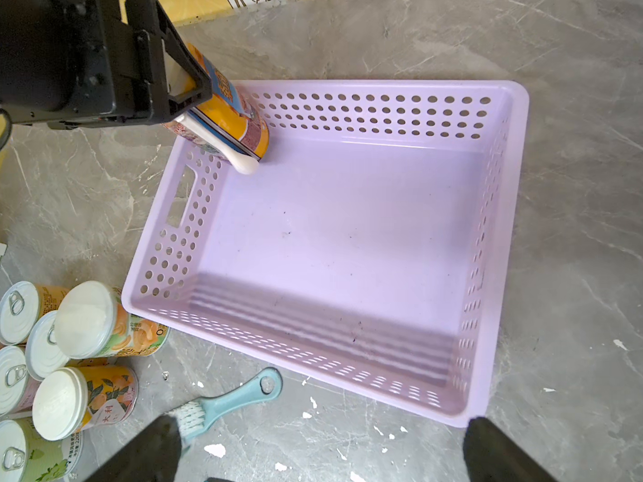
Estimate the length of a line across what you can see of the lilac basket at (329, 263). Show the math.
Physical span ≈ 34.0 cm
Edge pixels: (152, 205), (507, 257)
Span in the image = √((507 - 152)² + (257 - 205)²) = 359 px
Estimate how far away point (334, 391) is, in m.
0.314
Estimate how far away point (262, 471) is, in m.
0.316
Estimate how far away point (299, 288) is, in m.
0.350
